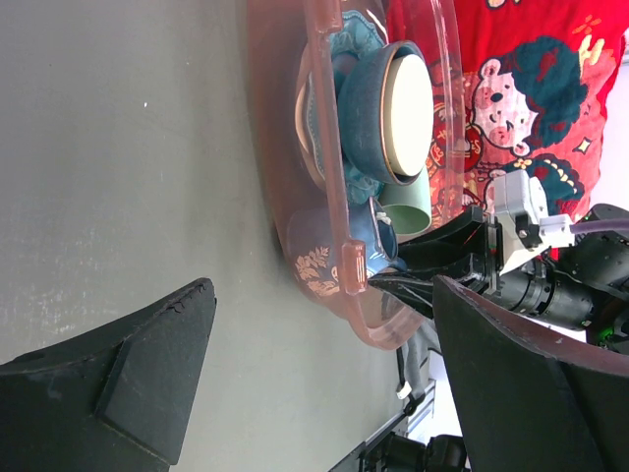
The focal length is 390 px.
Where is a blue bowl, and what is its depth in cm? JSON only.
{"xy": [361, 97], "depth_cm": 34.2}
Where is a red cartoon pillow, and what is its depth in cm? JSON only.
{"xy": [543, 59], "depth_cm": 51.9}
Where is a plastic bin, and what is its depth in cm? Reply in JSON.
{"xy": [289, 29], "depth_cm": 35.5}
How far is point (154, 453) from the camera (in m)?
0.10
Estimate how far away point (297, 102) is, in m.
0.34
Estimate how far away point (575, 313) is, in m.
0.34
